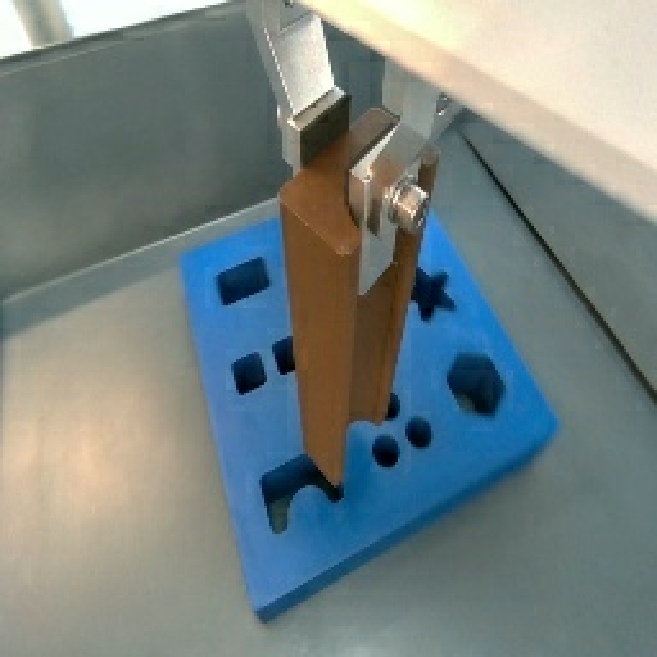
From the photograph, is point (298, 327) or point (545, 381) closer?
point (298, 327)

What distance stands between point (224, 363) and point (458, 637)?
21.9cm

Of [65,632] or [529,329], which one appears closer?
[65,632]

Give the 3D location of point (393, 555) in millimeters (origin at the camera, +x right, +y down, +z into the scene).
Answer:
(53, 125, 292)

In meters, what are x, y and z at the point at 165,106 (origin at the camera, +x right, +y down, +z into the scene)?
(-0.146, -0.156, 0.372)

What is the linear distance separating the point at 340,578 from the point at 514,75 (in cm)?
27.1

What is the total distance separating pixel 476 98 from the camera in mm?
74

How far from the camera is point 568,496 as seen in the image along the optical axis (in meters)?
0.31

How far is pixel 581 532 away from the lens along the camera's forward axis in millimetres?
297

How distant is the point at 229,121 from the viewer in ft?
1.31

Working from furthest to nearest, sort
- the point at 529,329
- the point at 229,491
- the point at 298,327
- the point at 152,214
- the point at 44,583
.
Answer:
the point at 152,214
the point at 529,329
the point at 44,583
the point at 229,491
the point at 298,327

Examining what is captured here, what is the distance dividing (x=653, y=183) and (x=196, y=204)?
41.6 cm

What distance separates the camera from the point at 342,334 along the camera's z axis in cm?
14.1

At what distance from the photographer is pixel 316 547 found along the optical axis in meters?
0.25

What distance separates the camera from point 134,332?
37.8 cm

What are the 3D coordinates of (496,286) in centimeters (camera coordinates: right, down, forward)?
(17.5, -3.2, 39.8)

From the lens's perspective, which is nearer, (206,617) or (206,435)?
(206,617)

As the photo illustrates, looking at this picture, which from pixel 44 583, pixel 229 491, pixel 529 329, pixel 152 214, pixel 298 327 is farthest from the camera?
pixel 152 214

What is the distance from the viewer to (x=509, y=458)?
0.893ft

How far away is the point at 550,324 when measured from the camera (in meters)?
0.38

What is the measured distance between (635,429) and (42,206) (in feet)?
1.79

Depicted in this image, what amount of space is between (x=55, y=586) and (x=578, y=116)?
0.36 m

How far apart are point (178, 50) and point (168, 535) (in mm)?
309
